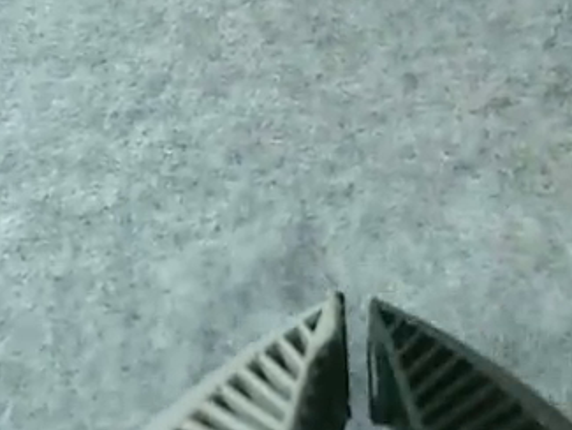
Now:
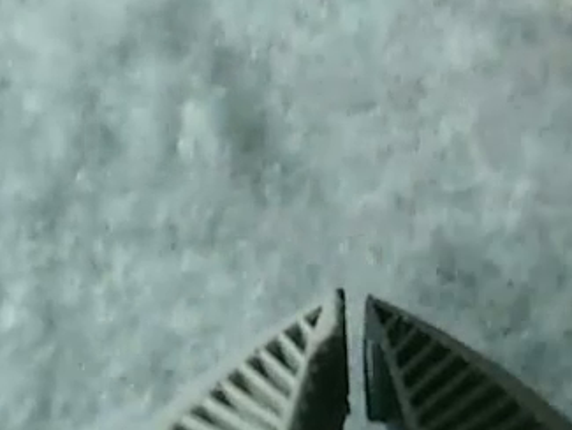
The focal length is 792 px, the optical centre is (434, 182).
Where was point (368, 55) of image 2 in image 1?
[467, 308]
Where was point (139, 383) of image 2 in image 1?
out of view
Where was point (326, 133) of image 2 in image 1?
hidden
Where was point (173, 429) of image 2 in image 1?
on the gripper
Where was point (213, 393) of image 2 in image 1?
on the gripper
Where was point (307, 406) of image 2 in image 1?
on the gripper
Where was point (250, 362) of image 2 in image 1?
on the gripper
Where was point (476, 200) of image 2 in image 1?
out of view
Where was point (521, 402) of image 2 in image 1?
on the gripper
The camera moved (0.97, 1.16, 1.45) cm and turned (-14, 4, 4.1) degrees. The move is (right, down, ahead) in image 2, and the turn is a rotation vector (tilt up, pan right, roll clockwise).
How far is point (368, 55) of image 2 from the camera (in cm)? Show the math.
Match in image 1: (467, 308)
Lens distortion: small
Without the rotation = (467, 308) rotated by (14, -4, -4.1) degrees = (413, 113)
Shift in y = 113 - 55 = 58 px
Pixels from centre = 113 - 182 = -69 px
Depth = (focal length · move down - pixels from centre · move ahead) / shift = (792 · 1.16 - (-69) · 1.45) / 58 = (918.72 - (-100.05)) / 58 = 1018.77 / 58 = 17.6 cm
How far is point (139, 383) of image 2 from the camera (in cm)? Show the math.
Match in image 1: out of view, so can't triangulate
Depth by eye ≈ 15.9 cm
